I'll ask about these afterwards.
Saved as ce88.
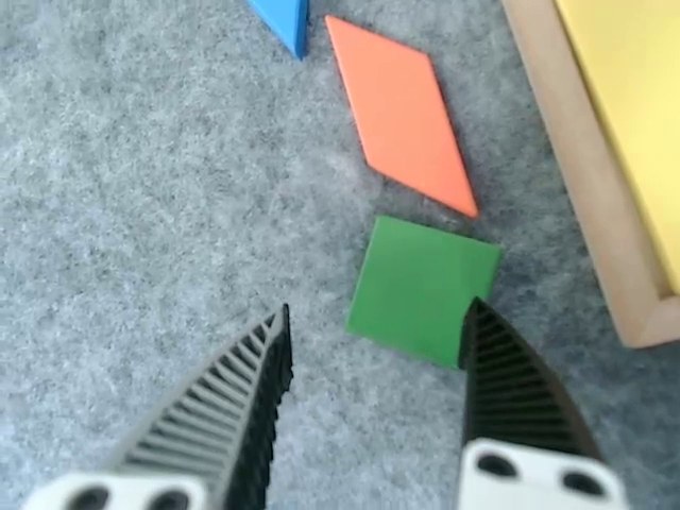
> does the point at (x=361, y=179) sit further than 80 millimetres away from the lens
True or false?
true
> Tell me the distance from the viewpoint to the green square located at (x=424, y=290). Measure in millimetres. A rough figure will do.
134 millimetres
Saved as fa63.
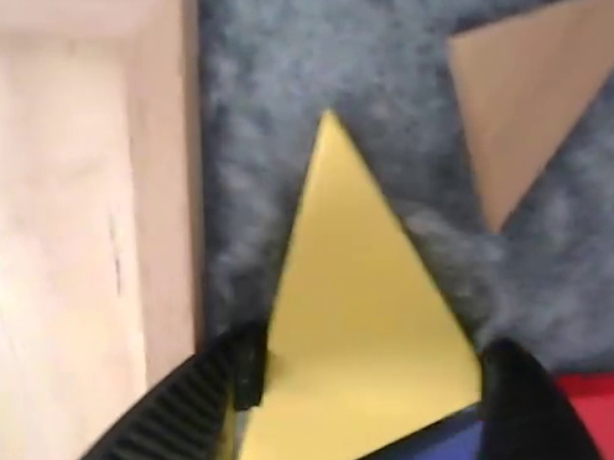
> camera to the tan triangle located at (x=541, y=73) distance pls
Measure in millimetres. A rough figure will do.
88 millimetres
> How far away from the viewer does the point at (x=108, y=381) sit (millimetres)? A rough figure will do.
123 millimetres
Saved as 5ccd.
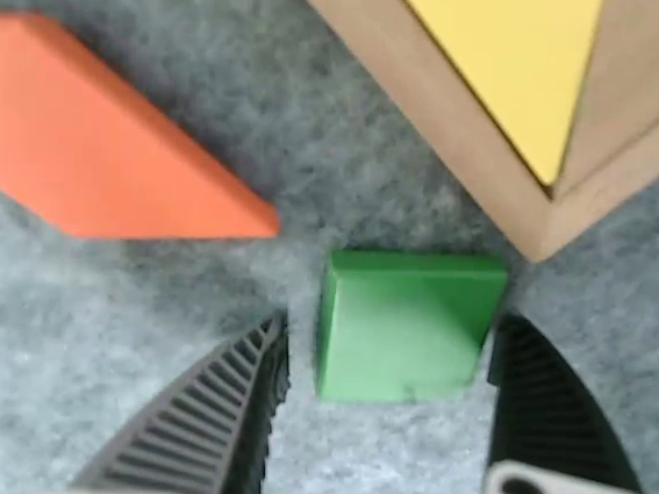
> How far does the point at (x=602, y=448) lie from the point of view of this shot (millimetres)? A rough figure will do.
81 millimetres
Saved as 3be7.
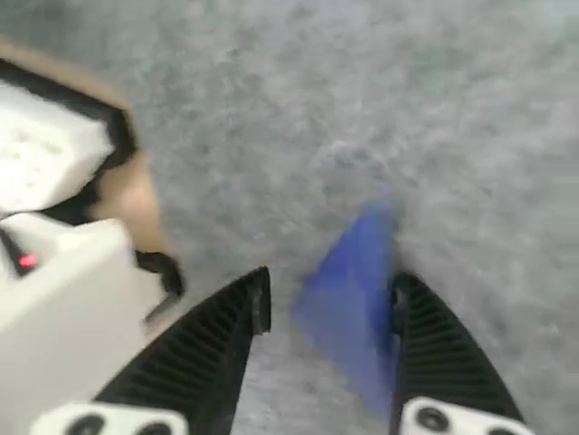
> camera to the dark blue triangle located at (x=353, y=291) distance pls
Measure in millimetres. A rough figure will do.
116 millimetres
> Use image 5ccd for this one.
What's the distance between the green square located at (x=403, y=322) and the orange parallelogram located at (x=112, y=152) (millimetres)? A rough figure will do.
62 millimetres
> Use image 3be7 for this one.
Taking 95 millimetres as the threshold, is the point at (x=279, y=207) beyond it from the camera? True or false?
true
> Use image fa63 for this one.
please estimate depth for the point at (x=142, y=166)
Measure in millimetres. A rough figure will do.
96 millimetres
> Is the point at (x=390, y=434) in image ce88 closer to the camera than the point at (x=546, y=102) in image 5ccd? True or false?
false
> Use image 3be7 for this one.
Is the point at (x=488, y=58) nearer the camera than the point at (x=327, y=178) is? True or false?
true
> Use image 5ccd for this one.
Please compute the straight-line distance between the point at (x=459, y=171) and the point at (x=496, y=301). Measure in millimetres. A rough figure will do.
31 millimetres
